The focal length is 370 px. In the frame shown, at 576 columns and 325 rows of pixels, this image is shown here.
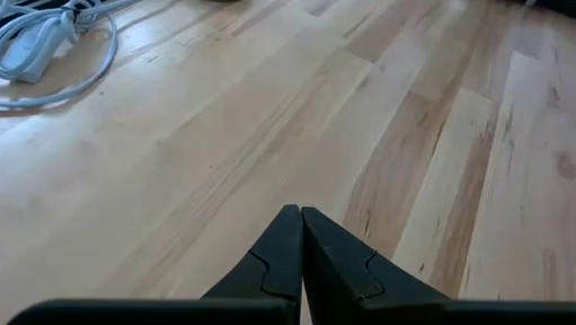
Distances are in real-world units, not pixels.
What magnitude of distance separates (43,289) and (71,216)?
4.6cm

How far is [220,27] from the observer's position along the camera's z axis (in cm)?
38.1

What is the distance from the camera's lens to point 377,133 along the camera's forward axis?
0.312 m

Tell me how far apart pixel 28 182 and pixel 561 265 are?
1.179 feet

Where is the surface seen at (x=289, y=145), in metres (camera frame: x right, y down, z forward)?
(0.000, -0.014, 0.287)

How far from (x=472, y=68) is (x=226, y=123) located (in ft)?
0.924

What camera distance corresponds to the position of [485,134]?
334 mm

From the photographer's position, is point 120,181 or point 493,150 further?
point 493,150

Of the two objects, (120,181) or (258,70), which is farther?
(258,70)

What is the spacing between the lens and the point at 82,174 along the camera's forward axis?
23.7 cm

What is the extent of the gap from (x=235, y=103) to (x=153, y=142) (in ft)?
0.255

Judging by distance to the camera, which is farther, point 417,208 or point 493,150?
point 493,150

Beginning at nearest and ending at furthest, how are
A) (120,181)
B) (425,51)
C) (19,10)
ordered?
(120,181) → (19,10) → (425,51)

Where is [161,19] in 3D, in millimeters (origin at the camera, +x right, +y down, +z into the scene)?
(-132, -149, 373)

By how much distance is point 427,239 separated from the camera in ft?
0.826

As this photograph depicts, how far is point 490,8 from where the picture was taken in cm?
51.6

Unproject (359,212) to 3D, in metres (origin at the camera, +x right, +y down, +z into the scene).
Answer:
(0.049, 0.035, 0.257)

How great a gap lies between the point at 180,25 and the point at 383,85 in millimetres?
215

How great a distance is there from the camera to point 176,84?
0.312m

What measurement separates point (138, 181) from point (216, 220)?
0.062 m

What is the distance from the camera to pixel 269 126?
29.7 centimetres

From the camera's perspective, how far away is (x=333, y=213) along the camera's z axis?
0.252 metres

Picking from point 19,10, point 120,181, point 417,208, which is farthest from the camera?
point 19,10
